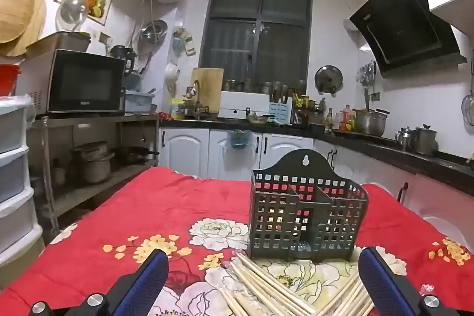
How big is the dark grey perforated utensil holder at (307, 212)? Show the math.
Real span ≈ 17.2 cm
Edges: (306, 258), (312, 150)
Apparent span = √((312 − 306)² + (258 − 150)²) = 108 px
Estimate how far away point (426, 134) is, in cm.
101.2
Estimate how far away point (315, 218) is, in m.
0.326
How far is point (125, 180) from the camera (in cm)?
123.9
